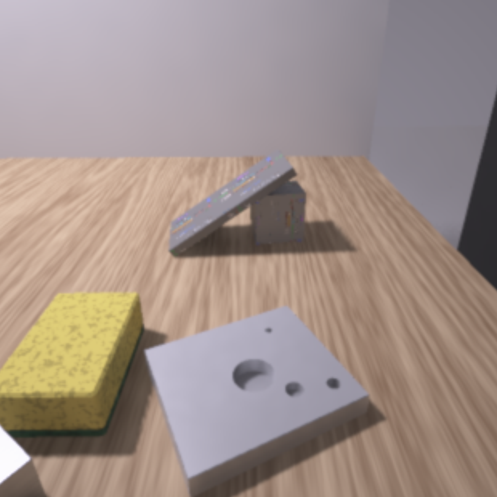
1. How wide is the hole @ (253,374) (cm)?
3
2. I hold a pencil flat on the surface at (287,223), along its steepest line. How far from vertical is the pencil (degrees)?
0
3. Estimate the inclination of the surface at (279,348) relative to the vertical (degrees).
90
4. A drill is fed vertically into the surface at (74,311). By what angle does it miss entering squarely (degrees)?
0
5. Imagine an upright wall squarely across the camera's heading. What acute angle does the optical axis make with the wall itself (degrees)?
61
